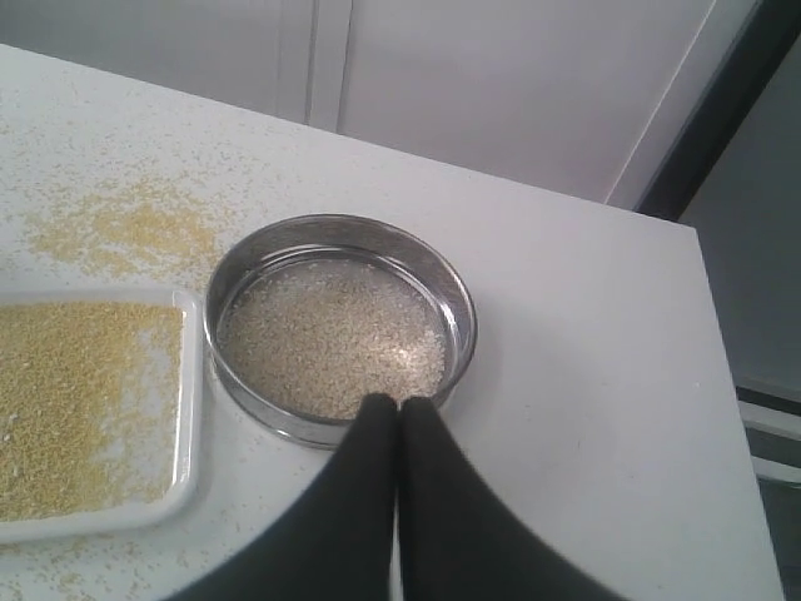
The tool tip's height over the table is 301 mm.
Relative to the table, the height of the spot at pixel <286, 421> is 23 mm.
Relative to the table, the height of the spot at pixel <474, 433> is 0 mm.
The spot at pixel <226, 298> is 18 mm above the table.
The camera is 409 mm above the table.
